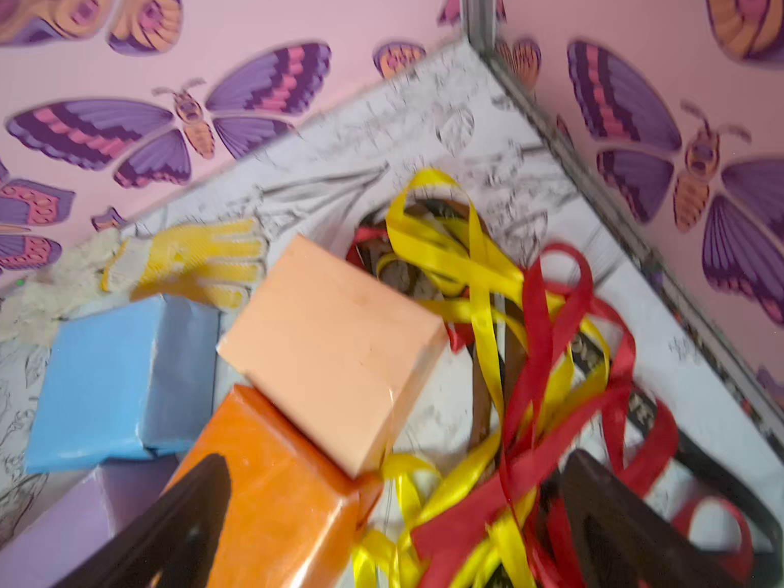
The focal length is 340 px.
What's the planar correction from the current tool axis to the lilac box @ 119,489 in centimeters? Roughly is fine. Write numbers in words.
Twenty-three centimetres to the left; nineteen centimetres down.
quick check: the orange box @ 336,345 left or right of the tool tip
Left.
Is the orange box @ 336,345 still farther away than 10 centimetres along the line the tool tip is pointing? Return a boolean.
True
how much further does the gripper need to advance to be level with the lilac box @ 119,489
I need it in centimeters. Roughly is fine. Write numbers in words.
Twelve centimetres.
